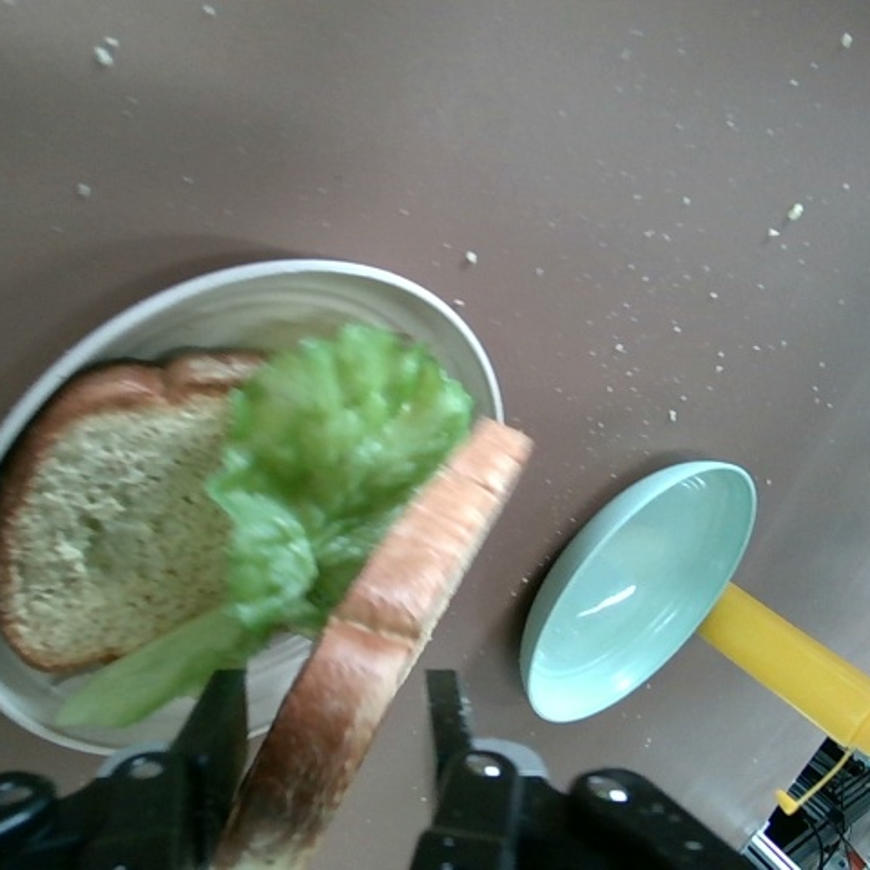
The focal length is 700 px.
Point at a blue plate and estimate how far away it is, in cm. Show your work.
Position in the image: (640, 575)
Opposite edges: (533, 707), (731, 466)
Size in pixels = sqrt((731 - 533)**2 + (707 - 466)**2) = 312 px
True size ~ 19.1 cm
Distance = focal length * true size / size in pixels = 700 * 19.1 / 312 = 42.9 cm
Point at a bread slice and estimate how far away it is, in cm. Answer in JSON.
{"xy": [106, 544], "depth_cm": 20.7}
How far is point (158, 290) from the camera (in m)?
0.21
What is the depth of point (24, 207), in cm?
17.8
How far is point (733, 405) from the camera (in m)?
0.43
